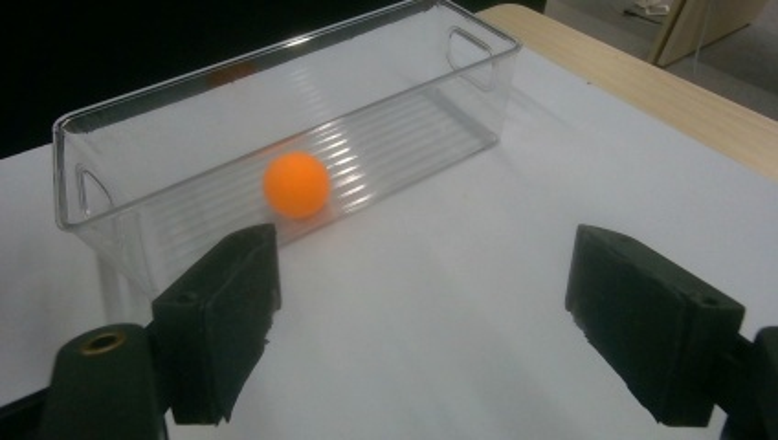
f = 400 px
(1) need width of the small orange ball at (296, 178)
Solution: The small orange ball at (296, 178) is approximately 3.8 cm in width.
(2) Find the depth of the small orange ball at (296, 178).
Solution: In this image, the depth of the small orange ball at (296, 178) is roughly 21.9 cm.
